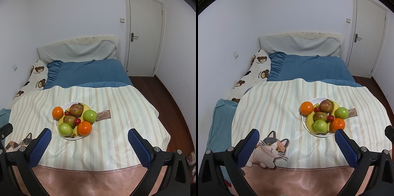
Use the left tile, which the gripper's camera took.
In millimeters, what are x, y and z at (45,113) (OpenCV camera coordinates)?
(-283, 82, 445)

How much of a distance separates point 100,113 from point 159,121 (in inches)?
12.09

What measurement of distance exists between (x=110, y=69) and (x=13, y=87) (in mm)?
1453

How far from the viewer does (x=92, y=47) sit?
1528 millimetres

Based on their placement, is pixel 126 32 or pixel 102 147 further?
pixel 126 32

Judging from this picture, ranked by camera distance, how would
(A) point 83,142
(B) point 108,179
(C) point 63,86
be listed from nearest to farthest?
(B) point 108,179, (A) point 83,142, (C) point 63,86

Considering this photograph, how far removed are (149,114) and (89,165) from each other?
35.0 centimetres

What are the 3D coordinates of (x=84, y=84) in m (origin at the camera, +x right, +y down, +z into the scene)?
(-0.085, -0.087, 0.614)

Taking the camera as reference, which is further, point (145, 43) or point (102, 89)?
point (145, 43)

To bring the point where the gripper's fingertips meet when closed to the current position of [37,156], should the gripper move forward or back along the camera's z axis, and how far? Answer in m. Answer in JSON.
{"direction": "back", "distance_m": 0.067}

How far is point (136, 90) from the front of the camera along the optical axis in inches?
22.51

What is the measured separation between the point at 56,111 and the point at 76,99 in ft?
0.483

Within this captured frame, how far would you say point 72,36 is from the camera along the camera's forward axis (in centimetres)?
139.3

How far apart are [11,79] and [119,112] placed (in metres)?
1.332

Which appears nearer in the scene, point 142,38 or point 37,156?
point 37,156

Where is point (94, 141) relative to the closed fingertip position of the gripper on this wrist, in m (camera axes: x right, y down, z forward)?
(-0.001, 0.140, 0.235)

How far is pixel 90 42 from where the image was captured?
1.468 meters

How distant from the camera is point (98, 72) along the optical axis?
4.432 ft

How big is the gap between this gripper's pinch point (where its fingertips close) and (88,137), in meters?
0.288

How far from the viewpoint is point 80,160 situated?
319mm

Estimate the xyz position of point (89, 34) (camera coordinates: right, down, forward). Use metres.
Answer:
(-0.125, -1.154, 1.411)

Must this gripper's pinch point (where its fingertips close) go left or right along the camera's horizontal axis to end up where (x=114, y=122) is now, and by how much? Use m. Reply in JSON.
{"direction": "right", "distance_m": 0.089}

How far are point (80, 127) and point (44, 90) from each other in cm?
40.2

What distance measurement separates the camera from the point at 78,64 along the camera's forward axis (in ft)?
5.087

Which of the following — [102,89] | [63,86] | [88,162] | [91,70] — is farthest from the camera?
[91,70]

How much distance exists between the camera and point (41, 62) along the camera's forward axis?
1342mm

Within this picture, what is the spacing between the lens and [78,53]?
157.2 centimetres
